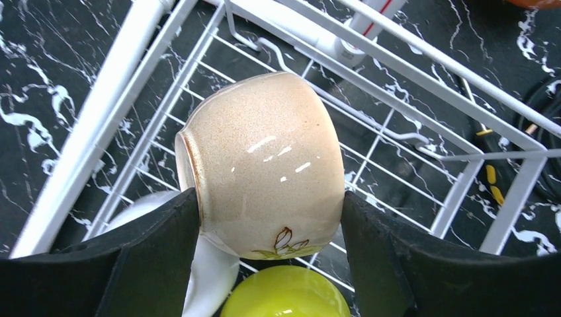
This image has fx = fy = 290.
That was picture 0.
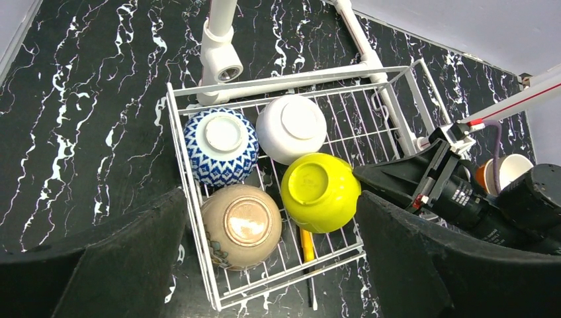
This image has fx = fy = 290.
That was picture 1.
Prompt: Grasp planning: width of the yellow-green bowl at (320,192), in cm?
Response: Looks like 9.7 centimeters.

